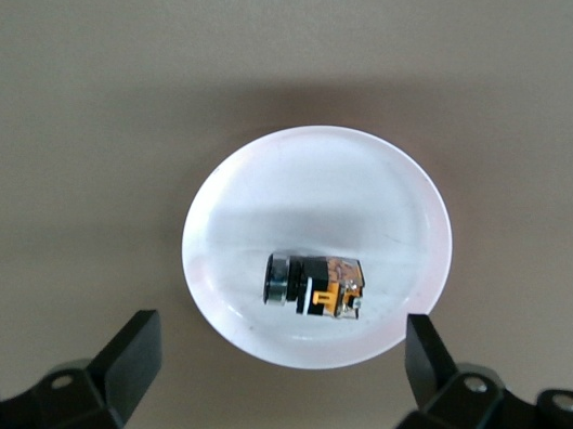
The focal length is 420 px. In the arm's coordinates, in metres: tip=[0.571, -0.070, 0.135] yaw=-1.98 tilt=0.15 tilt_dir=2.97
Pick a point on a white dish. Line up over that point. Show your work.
White dish: pixel (313, 190)
Going straight down, the gripper lands at: (290, 206)
Offset right in the picture: about 0.017 m
Offset up in the picture: about 0.012 m
Picture right, in the arm's axes = (cos(yaw), sin(yaw)) = (cos(-1.98), sin(-1.98)) = (-0.398, -0.917)
Picture up, in the arm's axes = (-sin(yaw), cos(yaw)) = (0.917, -0.398)
Move = offset right * picture right + offset up * picture up = 0.017 * (-0.398, -0.917) + 0.012 * (0.917, -0.398) = (0.004, -0.020) m
Target = tip + move = (0.571, -0.070) + (0.004, -0.020) = (0.575, -0.090) m
Length of the move = sqrt(0.004^2 + (-0.020)^2) = 0.02040 m
Already lined up (within 0.02 m)? 0.02040 >= 0.02, so no
